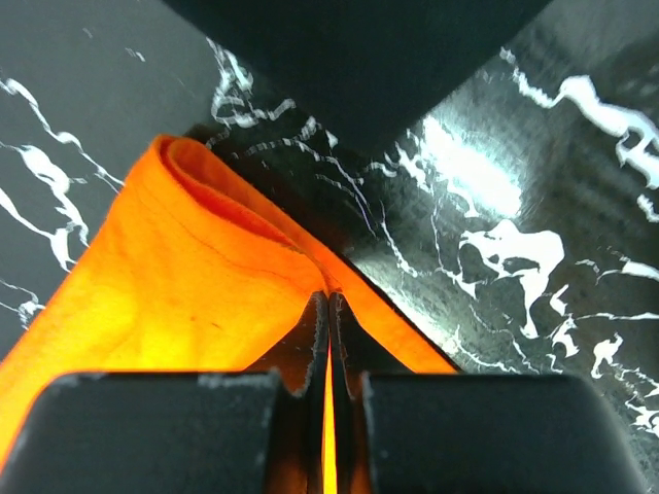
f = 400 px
Query: Which sits further from the lens, the spot at <581, 274> or the spot at <473, 81>? Tell me briefly.
Result: My answer is the spot at <581, 274>.
Query: What's the depth to the spot at <324, 298>? Tell me briefly.
Result: Looks like 141 mm.
Query: need distance the spot at <473, 81> to the spot at <482, 262>
Tell me briefly.
Result: Somewhere around 68 mm.
Query: Quick one: depth of the spot at <482, 262>? Tell me briefly.
Result: Around 160 mm.
Query: Range to the spot at <173, 363>? Tell me briefly.
Result: That's 189 mm.
Query: How far is the spot at <8, 317> from me, looking through this camera? Tell me briefly.
Result: The camera is 197 mm from the spot at <8, 317>.
Query: Find the real distance, not the image one, between the spot at <8, 317> and the spot at <324, 298>. Tell me briefly.
Result: About 169 mm, straight-line.
Query: Estimate how far from the lens the spot at <543, 101> is. Tell me briefly.
Result: I'd estimate 134 mm.
